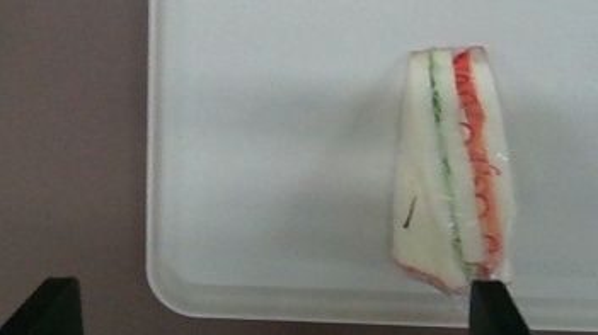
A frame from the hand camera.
For this image, determine the depth of the sandwich. Round it. -> 15 inches
Can you estimate how long the sandwich is? Round it. -> 6 inches
From this vantage point, how far off is the tray? Round it. -> 16 inches
